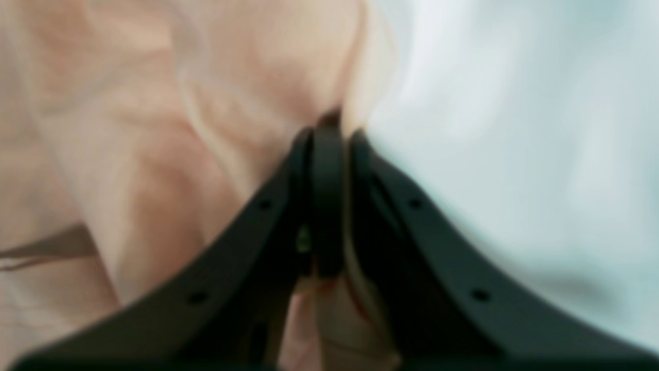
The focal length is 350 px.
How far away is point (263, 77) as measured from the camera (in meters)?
0.119

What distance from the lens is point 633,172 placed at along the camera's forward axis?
0.098 m

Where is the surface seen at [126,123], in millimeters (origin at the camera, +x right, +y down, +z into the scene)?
(-71, -22, 124)

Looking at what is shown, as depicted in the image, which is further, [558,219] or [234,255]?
[558,219]

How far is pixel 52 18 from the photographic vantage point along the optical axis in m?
0.132

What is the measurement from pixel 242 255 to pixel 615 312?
0.105 metres

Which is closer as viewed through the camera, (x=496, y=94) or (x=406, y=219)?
(x=406, y=219)

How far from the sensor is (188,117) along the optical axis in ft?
0.403

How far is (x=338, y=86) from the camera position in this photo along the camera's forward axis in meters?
0.114

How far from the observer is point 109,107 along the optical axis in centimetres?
12.5

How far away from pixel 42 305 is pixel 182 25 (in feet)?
0.376

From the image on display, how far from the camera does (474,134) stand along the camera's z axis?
0.111 m

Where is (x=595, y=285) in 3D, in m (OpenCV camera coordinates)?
(0.077, 0.029, 0.100)

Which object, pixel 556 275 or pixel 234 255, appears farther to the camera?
pixel 556 275

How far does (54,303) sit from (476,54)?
17.4 cm

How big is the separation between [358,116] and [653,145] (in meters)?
0.086

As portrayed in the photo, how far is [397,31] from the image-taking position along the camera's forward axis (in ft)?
0.370

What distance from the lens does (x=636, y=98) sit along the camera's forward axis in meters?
0.099

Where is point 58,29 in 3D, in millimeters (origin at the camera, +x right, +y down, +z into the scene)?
(-102, -59, 132)

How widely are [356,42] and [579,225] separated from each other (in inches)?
3.47

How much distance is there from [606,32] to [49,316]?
8.33 inches
